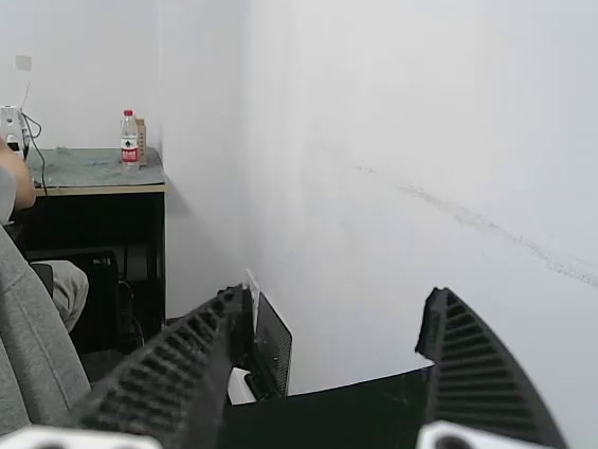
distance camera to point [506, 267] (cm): 61
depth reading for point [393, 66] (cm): 78
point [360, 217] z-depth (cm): 92
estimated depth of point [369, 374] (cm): 94
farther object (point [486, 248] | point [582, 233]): point [486, 248]
